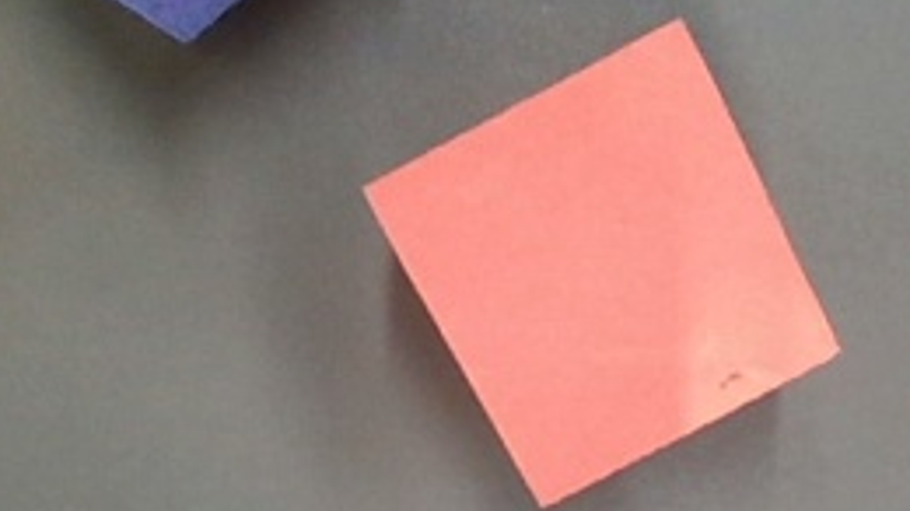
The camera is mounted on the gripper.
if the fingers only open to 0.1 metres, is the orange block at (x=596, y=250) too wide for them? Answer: nope
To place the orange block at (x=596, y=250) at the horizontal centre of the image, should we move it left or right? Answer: left
